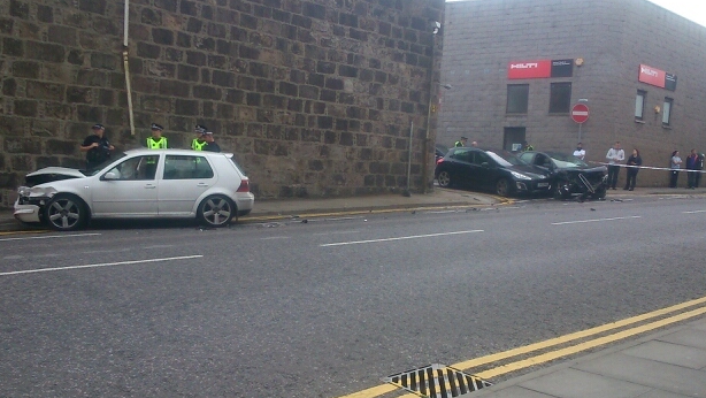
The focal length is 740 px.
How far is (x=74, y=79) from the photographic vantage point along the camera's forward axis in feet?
49.4

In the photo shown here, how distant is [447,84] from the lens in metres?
34.5

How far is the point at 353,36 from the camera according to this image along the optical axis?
67.2 ft

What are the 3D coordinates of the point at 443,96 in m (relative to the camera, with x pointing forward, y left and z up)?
(34.59, -4.23, 4.82)

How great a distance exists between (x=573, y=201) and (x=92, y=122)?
14406 millimetres

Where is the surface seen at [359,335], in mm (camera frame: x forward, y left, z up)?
(6523, -57, -1213)

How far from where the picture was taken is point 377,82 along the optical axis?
21337 millimetres

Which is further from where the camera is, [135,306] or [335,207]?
[335,207]

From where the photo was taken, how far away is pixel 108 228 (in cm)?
1352

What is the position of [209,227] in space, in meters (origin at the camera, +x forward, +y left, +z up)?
(14.09, 2.74, -0.54)

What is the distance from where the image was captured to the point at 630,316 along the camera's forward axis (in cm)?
761

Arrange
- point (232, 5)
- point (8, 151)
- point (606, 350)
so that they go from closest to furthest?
point (606, 350)
point (8, 151)
point (232, 5)

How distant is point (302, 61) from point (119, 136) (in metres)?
5.53

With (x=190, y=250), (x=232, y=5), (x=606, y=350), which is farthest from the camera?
(x=232, y=5)

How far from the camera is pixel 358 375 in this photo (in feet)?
18.0

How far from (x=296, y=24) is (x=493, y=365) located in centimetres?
1461

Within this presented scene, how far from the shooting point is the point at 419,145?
901 inches

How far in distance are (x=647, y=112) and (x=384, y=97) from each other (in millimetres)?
17273

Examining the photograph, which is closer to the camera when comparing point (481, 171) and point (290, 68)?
point (290, 68)

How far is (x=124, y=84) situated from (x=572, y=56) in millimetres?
21002

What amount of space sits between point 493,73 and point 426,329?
27.6m

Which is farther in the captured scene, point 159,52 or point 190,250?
point 159,52

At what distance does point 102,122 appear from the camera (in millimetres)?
15599
